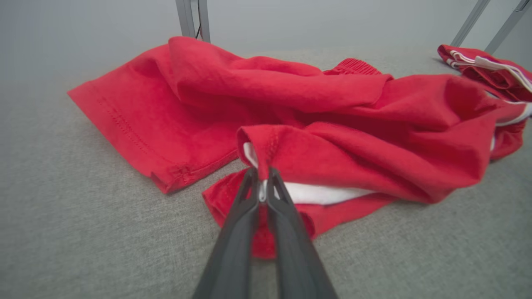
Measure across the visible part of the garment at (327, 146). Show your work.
Physical size ~ 26.4 cm
Edge pixels: (78, 105), (483, 173)
Size in the image = sqrt((483 - 78)**2 + (173 - 105)**2) = 411 px
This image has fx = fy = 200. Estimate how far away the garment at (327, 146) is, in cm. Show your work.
Distance = focal length * physical size / size in the image = 200 * 26.4 / 411 = 12.8 cm
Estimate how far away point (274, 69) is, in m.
0.174
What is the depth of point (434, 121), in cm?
12.8
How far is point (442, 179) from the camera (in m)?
0.118
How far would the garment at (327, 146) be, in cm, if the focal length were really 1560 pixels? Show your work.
Distance = focal length * physical size / size in the image = 1560 * 26.4 / 411 = 100.2 cm
